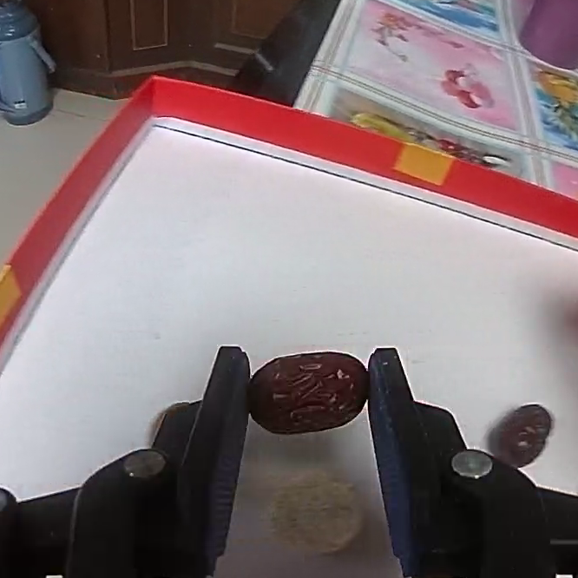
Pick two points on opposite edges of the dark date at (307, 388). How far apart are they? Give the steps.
Real size ~ 1.8 cm
Edge pixels: (304, 353), (312, 432)
Size in pixels = sqrt((312 - 304)**2 + (432 - 353)**2) = 79 px
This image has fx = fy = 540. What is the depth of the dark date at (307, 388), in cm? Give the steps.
Depth = focal length * real size / size in pixels = 540 * 1.8 / 79 = 12.3 cm
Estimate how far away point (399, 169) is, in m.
0.25
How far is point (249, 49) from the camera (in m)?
1.50
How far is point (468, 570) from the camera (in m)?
0.07
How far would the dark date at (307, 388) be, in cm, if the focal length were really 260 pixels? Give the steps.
Depth = focal length * real size / size in pixels = 260 * 1.8 / 79 = 5.9 cm
